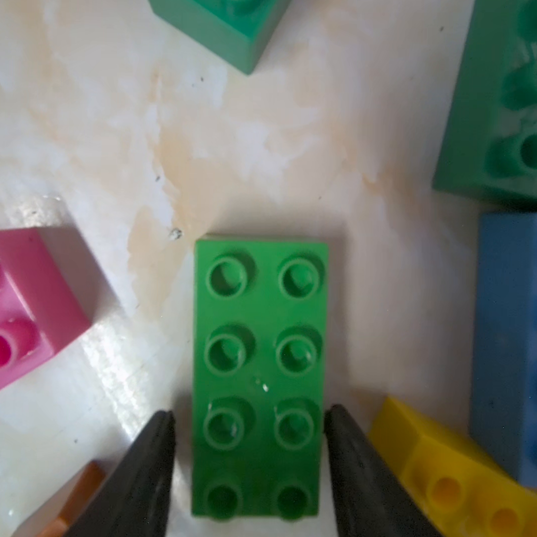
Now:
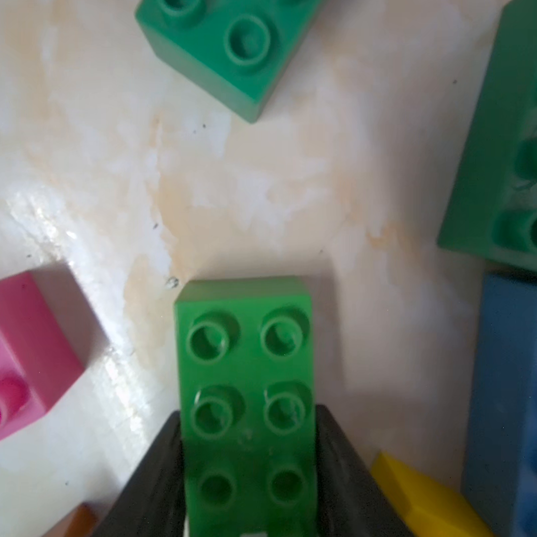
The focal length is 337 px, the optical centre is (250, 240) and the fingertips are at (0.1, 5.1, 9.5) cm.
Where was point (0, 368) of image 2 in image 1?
[10, 310]
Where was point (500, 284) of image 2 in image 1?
[495, 220]
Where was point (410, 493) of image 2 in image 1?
[417, 425]
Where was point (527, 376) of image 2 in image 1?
[526, 302]
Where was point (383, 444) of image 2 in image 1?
[389, 389]
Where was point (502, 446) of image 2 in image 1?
[506, 377]
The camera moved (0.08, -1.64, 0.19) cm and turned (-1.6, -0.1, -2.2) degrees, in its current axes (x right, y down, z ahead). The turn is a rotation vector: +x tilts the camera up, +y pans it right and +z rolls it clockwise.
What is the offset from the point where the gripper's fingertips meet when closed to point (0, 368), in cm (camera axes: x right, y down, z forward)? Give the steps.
Same point in image 1: (10, 310)
Lens distortion: small
With the camera's turn undone = (10, 310) rotated by (1.6, 0.1, 2.2) degrees = (10, 291)
Disparity in y = 291 - 368 = -77 px
Pixels from centre = 291 - 240 = 51 px
Depth = (focal length * move down - pixels from centre * move ahead) / disparity = (337 * (-1.64) - 51 * 0.19) / (-77) = (-552.68 - 9.69) / (-77) = -562.37 / (-77) = 7.3 cm
Right of the camera ~ -5.4 cm
Down from the camera ~ 2.6 cm
Offset = (right, down, depth) - fingertips = (-5.4, 2.6, 7.3) - (0.1, 5.1, 9.5) = (-5.5, -2.5, -2.2) cm
Between the fingers? no
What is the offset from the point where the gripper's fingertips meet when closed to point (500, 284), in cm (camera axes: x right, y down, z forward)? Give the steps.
Same point in image 1: (495, 220)
Lens distortion: small
With the camera's turn undone = (495, 220) rotated by (1.6, 0.1, 2.2) degrees = (497, 220)
Disparity in y = 220 - 284 = -64 px
Pixels from centre = 220 - 240 = -20 px
Depth = (focal length * move down - pixels from centre * move ahead) / disparity = (337 * (-1.64) - (-20) * 0.19) / (-64) = (-552.68 - (-3.8)) / (-64) = -548.88 / (-64) = 8.6 cm
Right of the camera = (x - centre x) * depth / focal length = (500 - 250) * 8.6 / 337 = 6.4 cm
Down from the camera = (y - centre y) * depth / focal length = (284 - 240) * 8.6 / 337 = 1.1 cm
Offset = (right, down, depth) - fingertips = (6.4, 1.1, 8.6) - (0.1, 5.1, 9.5) = (6.3, -4.0, -0.9) cm
Between the fingers? no
